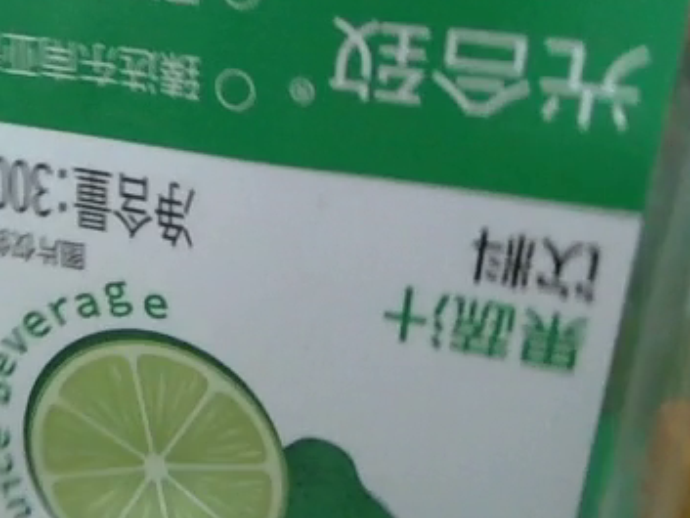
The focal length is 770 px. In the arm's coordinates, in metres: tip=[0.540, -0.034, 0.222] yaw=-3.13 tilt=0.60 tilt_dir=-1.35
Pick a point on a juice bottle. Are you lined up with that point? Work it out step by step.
Juice bottle: at (284, 282)
Going straight down, the gripper lands at: (302, 435)
Error right in the picture ≈ 0.003 m
Error up in the picture ≈ 0.020 m
Picture right, in the arm's axes = (cos(yaw), sin(yaw)) = (cos(-3.13), sin(-3.13)) = (-1.000, -0.012)
Picture up, in the arm's axes = (-sin(yaw), cos(yaw)) = (0.012, -1.000)
Move = error right · picture right + error up · picture up = 0.003 · (-1.000, -0.012) + 0.020 · (0.012, -1.000) = (-0.003, -0.020) m
Target = tip + move = (0.540, -0.034) + (-0.003, -0.020) = (0.537, -0.054) m
Length of the move = √((-0.003)² + (-0.020)²) = 0.02022 m
Lined up (within 0.02 m)? 0.02022 ≥ 0.02, so no
